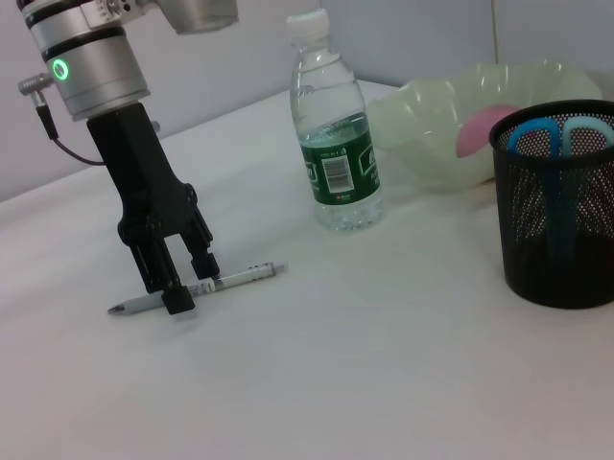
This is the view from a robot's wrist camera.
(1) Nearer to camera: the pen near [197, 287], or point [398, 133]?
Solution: The pen near [197, 287], I think.
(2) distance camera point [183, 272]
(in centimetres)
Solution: I'd estimate 51.1 cm.
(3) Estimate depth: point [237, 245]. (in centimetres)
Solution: 53.2 cm or so.
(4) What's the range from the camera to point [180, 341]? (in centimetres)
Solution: Looks like 42.3 cm.
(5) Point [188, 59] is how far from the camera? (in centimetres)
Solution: Point [188, 59] sits about 87.3 cm away.
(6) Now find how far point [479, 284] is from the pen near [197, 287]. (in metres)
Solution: They're about 0.218 m apart.
